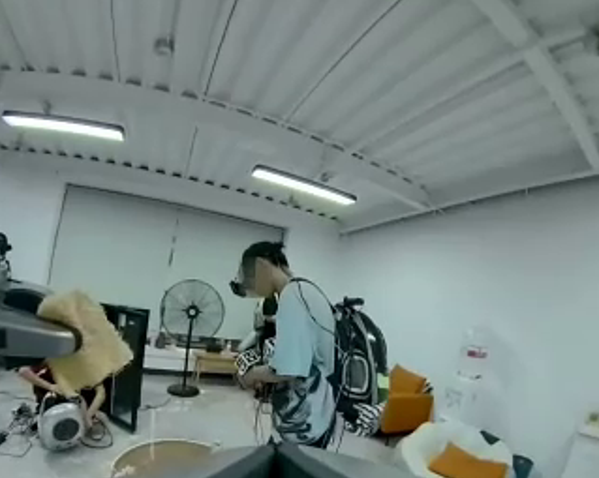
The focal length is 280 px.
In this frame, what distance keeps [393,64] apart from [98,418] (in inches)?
144.65

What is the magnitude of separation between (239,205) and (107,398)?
330.2 centimetres

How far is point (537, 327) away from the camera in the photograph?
2.044 metres

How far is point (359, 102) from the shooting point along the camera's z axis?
223.4 centimetres

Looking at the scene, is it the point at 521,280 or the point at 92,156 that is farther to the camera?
the point at 92,156

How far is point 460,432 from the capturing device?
1.867m

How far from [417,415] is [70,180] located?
561.5cm

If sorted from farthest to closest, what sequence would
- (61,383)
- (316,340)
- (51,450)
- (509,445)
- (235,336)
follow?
(235,336) > (509,445) > (51,450) > (316,340) > (61,383)

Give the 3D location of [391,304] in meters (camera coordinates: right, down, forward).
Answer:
(1.274, 0.866, 3.717)

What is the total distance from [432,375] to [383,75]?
2972 mm

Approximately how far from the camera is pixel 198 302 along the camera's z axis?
3402 mm

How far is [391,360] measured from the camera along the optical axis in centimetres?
341.5

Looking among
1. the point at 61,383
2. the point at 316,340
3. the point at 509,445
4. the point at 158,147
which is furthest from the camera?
the point at 158,147

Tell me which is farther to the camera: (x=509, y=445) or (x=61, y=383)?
(x=509, y=445)

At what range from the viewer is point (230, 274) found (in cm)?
449.5

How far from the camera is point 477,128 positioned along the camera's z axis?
2.184m

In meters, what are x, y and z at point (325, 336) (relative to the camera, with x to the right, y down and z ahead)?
(0.100, 0.357, 0.997)

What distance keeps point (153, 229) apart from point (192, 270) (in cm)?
89.1

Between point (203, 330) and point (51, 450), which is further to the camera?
point (203, 330)

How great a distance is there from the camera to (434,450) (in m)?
1.776

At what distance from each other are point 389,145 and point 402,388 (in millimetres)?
2673

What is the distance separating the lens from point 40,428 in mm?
1199

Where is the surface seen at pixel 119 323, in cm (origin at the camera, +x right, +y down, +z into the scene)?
(-159.6, 68.0, 213.6)
